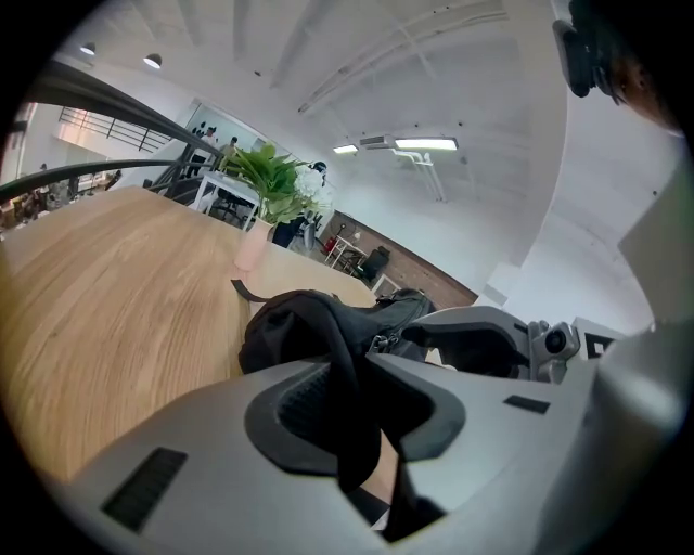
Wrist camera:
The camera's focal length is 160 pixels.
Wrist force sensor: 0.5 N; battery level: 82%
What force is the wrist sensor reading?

The wrist force sensor is reading 0.5 N.

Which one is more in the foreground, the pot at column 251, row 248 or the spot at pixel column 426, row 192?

pot at column 251, row 248

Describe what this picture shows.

A grey gripper is at a black bag on a wooden table, with a pink vase of green leaves and white flowers behind it in a bright room with white walls.

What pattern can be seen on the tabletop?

Wood grain

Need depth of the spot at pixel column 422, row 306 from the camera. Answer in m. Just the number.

0.34

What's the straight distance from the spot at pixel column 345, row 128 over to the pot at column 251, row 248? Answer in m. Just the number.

5.10

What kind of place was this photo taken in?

An indoor office-like space

